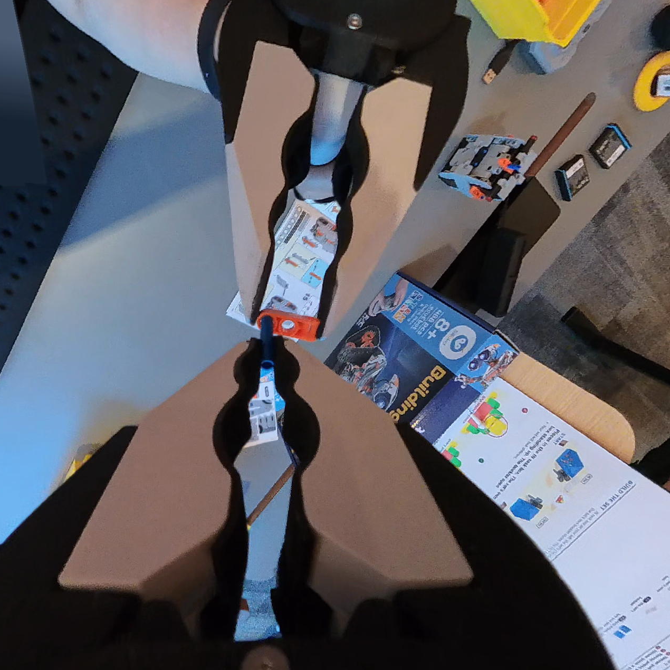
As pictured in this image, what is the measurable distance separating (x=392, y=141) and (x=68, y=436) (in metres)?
0.626

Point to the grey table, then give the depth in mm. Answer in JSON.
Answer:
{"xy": [30, 365], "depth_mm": 511}

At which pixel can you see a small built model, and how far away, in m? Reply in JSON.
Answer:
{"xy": [485, 168], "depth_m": 0.568}

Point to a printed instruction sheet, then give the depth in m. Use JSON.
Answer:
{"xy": [589, 530], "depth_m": 0.511}

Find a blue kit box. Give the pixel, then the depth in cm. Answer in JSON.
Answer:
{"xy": [413, 365], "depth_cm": 56.2}

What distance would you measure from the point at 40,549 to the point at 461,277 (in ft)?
2.425

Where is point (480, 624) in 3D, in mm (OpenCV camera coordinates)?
(20, 40, 58)

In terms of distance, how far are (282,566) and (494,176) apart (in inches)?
27.49

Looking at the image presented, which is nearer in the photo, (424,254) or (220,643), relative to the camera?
(220,643)

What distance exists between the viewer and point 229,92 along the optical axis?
6.29 inches

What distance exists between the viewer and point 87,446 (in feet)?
1.954

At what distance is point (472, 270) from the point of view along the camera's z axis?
751 mm

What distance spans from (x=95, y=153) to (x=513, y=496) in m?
0.633

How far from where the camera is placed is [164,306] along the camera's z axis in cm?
55.9

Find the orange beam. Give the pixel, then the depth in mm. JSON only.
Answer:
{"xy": [301, 327], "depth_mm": 160}

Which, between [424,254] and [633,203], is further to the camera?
[633,203]

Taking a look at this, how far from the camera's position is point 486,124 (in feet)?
2.106

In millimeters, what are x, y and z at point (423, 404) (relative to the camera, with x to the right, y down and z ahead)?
(100, 87, 519)

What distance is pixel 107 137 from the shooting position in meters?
0.440

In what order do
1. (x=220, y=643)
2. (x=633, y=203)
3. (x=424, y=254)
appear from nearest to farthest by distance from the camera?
(x=220, y=643) < (x=424, y=254) < (x=633, y=203)

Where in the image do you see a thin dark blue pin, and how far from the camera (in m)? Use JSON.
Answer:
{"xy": [267, 357], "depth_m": 0.135}

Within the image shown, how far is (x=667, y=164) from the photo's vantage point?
1.843 m

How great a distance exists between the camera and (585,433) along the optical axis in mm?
532
